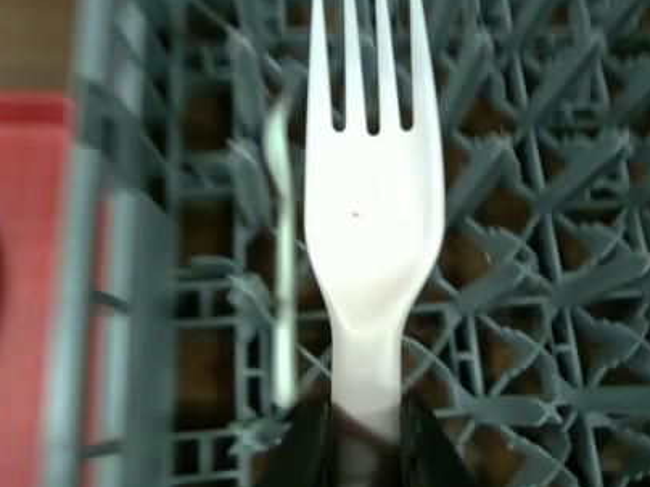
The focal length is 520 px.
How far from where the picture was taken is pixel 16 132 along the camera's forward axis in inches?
11.99

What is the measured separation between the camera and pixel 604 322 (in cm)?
25.6

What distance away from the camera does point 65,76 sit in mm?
319

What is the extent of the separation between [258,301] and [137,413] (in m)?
0.07

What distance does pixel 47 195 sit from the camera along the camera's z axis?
294mm

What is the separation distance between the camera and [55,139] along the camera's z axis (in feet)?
1.00

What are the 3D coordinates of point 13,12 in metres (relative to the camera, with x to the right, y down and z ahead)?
(-0.191, -0.143, 0.333)

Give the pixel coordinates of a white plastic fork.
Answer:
(372, 185)

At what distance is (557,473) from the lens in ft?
0.77

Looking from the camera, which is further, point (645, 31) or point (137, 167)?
point (645, 31)

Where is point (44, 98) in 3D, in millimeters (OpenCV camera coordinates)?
(-154, -80, 298)

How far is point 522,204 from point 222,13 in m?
0.21

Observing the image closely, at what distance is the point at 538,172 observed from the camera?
11.25 inches

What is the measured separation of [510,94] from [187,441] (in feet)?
0.86

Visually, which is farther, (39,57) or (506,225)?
(39,57)

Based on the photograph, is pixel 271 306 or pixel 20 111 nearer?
pixel 271 306

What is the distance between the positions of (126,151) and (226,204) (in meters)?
0.07

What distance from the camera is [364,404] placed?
92 mm
